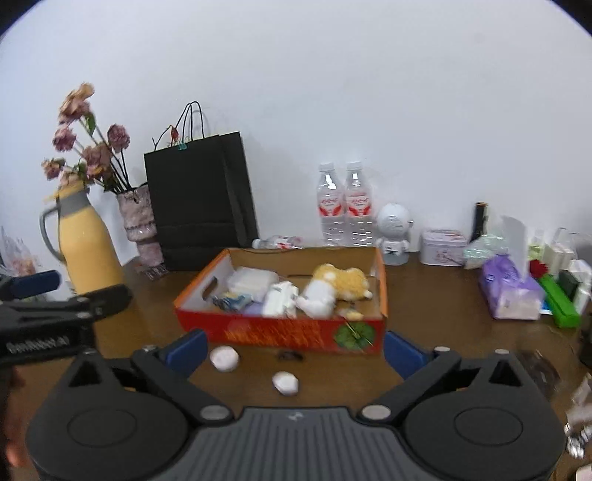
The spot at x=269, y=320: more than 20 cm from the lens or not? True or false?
True
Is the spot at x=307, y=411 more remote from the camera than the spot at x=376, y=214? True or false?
False
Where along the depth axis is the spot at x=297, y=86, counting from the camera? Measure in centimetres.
53.1 cm
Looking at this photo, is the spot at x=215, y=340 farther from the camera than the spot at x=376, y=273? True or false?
False
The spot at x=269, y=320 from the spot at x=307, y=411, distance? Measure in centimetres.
32.4 cm
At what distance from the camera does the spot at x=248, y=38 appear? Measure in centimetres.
48.8 cm
